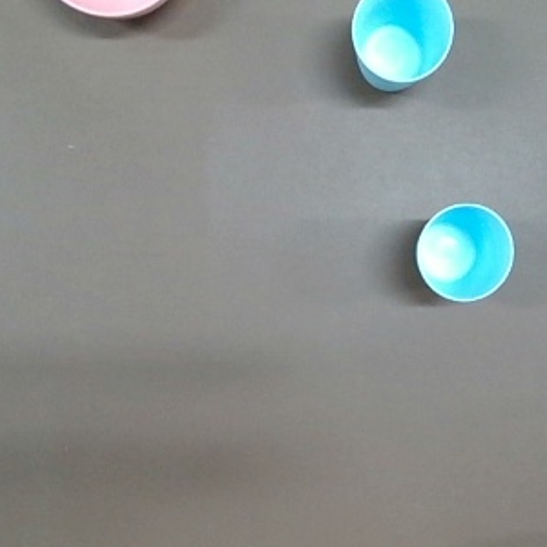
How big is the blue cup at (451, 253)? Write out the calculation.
True size ≈ 8.5 cm
Endpoints: (416, 253), (513, 253)
Size in the image = 513 - 416 = 97 px
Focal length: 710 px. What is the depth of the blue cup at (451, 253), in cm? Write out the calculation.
Depth = focal length · true size / size in the image = 710 · 8.5 / 97 = 62.2 cm
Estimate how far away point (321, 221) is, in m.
0.633
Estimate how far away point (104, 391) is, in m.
0.660
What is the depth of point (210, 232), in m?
0.635
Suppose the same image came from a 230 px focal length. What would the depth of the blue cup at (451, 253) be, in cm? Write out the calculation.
Depth = focal length · true size / size in the image = 230 · 8.5 / 97 = 20.2 cm
